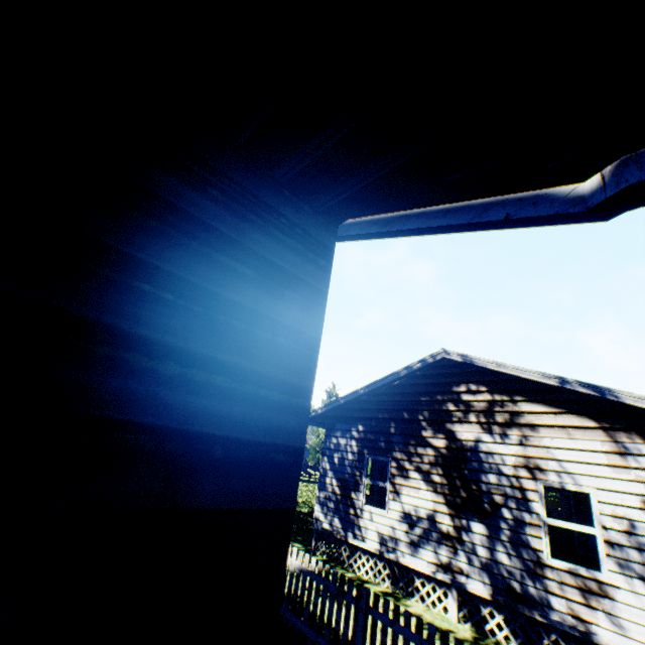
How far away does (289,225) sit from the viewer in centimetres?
153

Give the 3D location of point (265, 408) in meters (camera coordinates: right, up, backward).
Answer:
(-0.22, -0.34, -1.26)

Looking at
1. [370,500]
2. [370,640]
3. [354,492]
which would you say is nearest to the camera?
[370,640]

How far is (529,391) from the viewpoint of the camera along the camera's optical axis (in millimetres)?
8070

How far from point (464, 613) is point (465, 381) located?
226 inches

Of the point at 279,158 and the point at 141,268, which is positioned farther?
the point at 279,158

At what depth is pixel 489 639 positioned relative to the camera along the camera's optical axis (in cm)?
695

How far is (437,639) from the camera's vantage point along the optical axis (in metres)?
6.68

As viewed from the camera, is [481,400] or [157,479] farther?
[481,400]

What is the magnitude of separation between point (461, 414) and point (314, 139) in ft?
30.6

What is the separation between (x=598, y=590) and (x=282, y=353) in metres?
8.71

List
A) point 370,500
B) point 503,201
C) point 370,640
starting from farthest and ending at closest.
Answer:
point 370,500 → point 370,640 → point 503,201

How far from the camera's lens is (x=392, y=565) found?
9.04 meters

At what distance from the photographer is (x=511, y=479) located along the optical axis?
7699 mm

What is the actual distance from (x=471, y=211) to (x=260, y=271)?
115cm

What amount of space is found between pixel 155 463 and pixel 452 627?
9597mm

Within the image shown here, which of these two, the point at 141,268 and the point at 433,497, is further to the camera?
the point at 433,497

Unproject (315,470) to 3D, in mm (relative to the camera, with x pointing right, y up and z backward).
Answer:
(-811, -18270, -39906)

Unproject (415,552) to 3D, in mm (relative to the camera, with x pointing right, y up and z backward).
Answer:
(2500, -6176, -8648)

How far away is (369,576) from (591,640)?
519 cm

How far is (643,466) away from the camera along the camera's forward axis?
625cm

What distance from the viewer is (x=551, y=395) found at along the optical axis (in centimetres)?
771

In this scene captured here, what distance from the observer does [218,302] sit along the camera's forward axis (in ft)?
3.95
